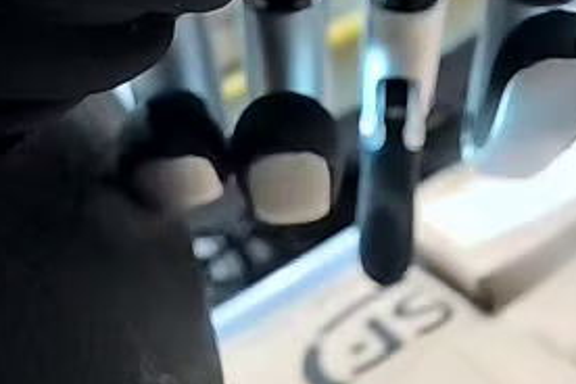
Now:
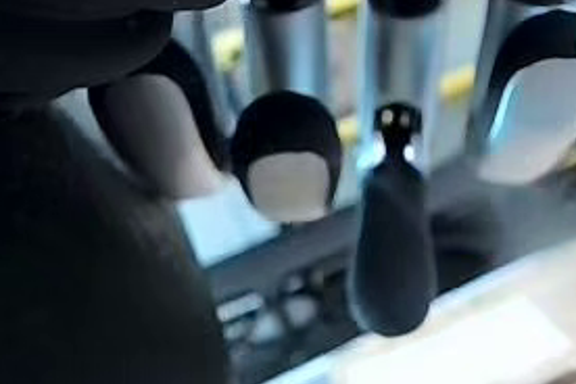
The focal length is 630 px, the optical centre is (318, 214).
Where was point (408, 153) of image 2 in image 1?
moved
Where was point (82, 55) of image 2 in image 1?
on the gripper
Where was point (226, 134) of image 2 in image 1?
on the gripper
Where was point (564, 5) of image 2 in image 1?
on the gripper
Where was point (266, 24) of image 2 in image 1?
on the gripper
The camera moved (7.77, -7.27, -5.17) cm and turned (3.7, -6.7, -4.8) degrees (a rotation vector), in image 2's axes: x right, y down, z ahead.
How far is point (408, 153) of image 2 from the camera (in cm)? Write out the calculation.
Match in image 1: it moved, so can't triangulate
Depth: about 12.5 cm
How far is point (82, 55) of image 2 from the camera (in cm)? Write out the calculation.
Match in image 1: it moves with the camera, so can't triangulate
Depth: about 6.6 cm
